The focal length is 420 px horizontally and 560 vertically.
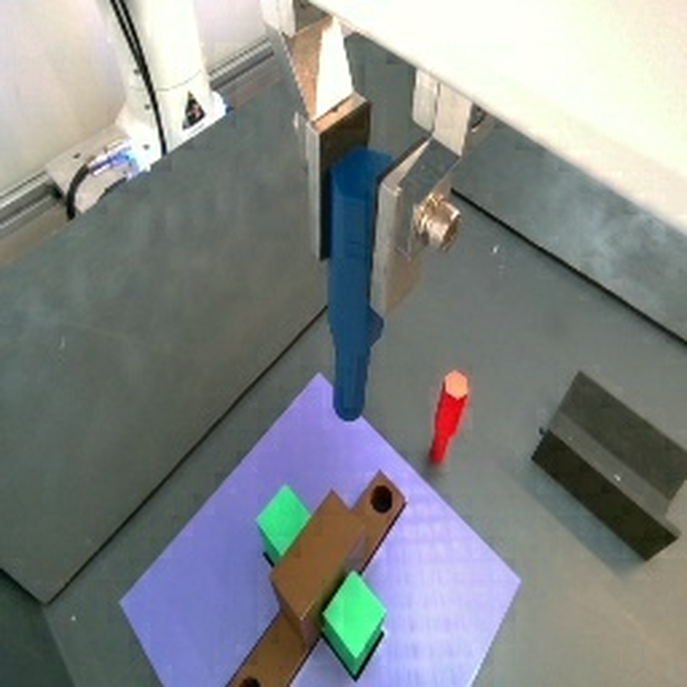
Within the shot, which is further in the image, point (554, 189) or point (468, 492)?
point (554, 189)

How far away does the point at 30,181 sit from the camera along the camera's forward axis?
737 millimetres

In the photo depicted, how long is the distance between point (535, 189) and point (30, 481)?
65.1 centimetres

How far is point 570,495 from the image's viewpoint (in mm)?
426

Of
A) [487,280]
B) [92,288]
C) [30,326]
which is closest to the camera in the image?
[30,326]

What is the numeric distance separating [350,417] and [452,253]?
1.426 ft

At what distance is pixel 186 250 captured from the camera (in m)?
0.449

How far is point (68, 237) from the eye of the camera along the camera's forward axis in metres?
0.391

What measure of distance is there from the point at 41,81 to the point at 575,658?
3.324ft

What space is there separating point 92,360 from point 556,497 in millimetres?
472

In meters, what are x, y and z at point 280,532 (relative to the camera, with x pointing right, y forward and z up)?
(-0.040, 0.305, -0.101)

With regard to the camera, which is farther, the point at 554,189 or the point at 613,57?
the point at 554,189

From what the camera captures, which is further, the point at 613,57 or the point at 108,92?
the point at 108,92

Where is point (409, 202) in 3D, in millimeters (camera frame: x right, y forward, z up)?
(22, 122, 31)

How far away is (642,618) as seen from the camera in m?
0.372

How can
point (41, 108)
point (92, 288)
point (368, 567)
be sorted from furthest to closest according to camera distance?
point (41, 108) > point (92, 288) > point (368, 567)

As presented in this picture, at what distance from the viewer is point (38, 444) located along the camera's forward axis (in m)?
0.377

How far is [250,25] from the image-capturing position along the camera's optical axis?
99.5 centimetres

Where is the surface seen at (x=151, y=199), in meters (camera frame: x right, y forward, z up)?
(-0.189, 0.430, 0.113)

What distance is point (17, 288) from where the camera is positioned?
370 millimetres

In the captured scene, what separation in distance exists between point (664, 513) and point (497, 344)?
0.677 ft

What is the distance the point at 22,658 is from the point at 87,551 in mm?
78

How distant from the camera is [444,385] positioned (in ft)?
1.229
